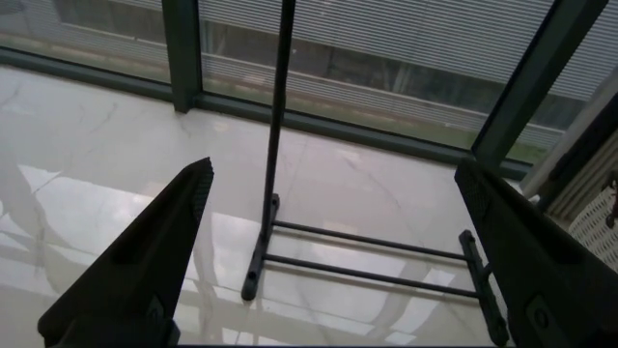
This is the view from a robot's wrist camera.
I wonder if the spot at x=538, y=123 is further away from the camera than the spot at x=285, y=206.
yes

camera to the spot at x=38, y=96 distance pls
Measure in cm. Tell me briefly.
Roughly 143 centimeters.

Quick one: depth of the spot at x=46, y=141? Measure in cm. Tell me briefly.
About 120 centimeters from the camera.

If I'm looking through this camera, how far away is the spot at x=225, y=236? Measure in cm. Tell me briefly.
Estimated at 100 centimeters.

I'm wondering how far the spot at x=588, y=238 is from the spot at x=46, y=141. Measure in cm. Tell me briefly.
Somewhere around 171 centimeters.

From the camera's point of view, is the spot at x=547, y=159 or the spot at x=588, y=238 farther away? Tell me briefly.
Farther: the spot at x=547, y=159

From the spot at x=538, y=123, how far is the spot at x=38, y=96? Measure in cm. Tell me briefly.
It comes to 229 centimeters.

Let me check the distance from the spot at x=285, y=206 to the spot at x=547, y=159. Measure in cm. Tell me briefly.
Approximately 112 centimeters.

